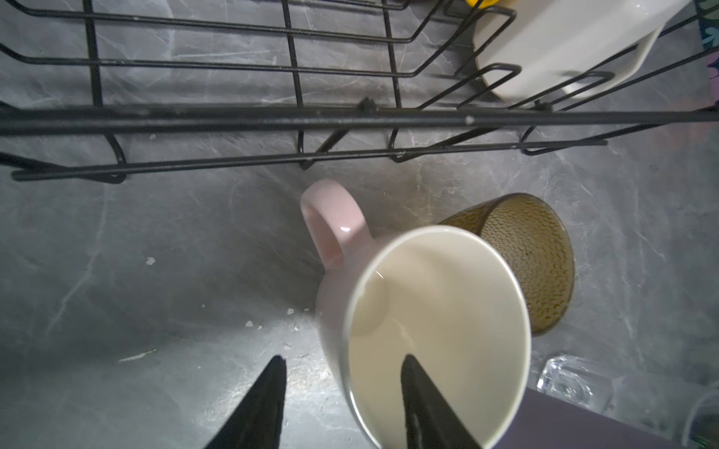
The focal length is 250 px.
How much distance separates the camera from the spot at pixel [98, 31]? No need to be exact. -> approx. 149mm
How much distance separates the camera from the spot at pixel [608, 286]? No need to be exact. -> approx. 273mm
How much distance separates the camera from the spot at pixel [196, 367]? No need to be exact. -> approx. 152mm
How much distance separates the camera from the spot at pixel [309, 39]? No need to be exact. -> approx. 188mm
